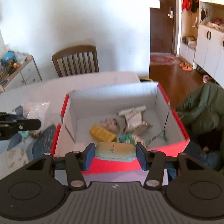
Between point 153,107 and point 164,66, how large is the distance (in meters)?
2.25

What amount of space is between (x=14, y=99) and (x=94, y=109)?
1.928 feet

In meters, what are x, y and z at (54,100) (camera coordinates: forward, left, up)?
(0.544, 0.260, 0.053)

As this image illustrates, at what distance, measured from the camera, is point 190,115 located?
0.62 m

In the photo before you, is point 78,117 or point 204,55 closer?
point 78,117

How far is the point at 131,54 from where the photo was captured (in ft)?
4.16

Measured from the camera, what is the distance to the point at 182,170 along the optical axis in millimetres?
61

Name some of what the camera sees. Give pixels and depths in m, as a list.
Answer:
- red box (171, 149): 0.226 m
- tan pouch (115, 151): 0.134 m

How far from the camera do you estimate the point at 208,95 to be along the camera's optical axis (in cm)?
50.4

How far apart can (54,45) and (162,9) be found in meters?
2.40

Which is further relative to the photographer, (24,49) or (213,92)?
(24,49)

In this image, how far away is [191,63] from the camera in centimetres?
213.1

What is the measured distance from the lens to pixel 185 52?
2.25 meters

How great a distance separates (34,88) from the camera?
0.66 m

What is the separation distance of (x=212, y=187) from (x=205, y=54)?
242.9 cm

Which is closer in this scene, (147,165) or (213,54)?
(147,165)

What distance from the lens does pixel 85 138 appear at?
1.250 ft

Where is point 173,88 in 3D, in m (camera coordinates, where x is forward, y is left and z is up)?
(1.778, -0.919, 0.369)
